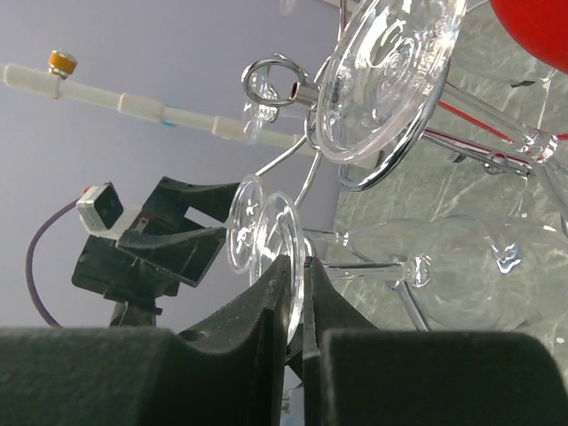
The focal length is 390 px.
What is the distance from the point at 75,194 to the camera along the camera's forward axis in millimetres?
828

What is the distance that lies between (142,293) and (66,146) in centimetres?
47.8

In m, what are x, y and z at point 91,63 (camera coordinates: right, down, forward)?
(-0.384, -0.300, 0.797)

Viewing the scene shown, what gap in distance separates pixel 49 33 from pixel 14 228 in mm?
391

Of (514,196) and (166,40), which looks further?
(166,40)

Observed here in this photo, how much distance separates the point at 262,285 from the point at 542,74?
1.667 ft

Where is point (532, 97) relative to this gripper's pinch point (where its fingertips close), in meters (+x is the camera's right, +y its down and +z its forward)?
(0.305, -0.163, 0.306)

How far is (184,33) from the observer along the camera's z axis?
0.83 metres

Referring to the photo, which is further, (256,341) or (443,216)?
(443,216)

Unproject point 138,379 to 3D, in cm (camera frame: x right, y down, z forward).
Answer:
(-1.2, 1.3, 3.2)

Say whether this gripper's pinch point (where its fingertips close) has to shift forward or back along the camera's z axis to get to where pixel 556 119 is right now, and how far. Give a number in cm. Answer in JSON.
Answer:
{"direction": "forward", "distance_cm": 26.9}

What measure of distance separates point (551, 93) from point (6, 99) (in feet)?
3.03

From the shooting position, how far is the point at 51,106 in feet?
2.61

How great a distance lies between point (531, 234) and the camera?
42.1 cm

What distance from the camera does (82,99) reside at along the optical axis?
61.3 cm

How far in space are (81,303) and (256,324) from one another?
906mm

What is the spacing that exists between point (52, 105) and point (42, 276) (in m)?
0.35

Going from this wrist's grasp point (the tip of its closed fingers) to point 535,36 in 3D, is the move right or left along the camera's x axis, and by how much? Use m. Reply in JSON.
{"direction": "right", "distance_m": 0.110}

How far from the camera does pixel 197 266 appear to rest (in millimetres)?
441

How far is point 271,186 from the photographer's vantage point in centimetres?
92.1

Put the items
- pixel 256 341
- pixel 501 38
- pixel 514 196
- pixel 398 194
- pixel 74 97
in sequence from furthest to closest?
pixel 398 194 → pixel 74 97 → pixel 501 38 → pixel 514 196 → pixel 256 341

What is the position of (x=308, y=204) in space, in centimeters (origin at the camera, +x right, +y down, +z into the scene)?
(6.1, -2.1, 93.9)

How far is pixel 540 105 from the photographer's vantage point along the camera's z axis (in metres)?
0.44

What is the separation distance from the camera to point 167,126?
846mm

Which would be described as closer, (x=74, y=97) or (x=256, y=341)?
(x=256, y=341)

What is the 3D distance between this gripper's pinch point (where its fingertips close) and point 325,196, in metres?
0.80

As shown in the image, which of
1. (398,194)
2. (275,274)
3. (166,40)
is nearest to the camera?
(275,274)
